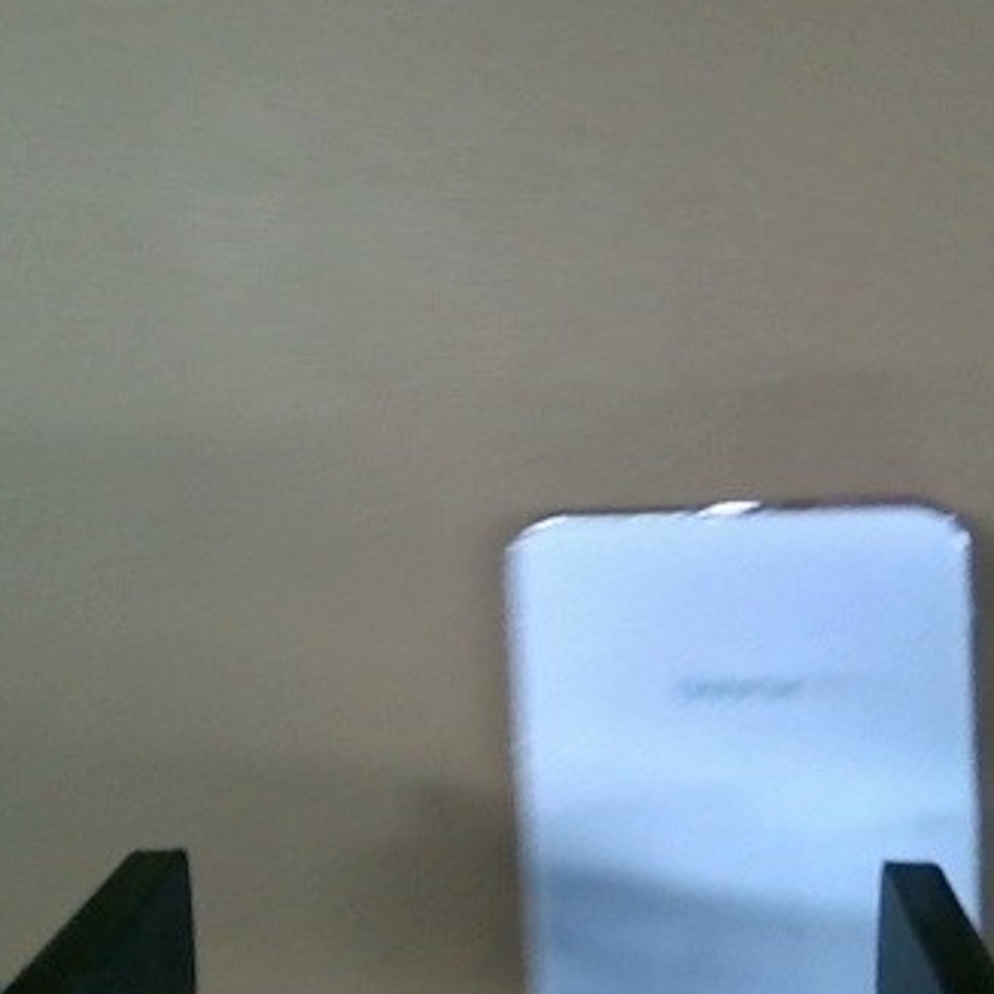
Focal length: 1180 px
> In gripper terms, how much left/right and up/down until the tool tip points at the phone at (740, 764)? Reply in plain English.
31 mm to the right and 1 mm up to line up with the phone at (740, 764).
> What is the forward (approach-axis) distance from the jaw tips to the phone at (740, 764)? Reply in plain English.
It's 43 mm.
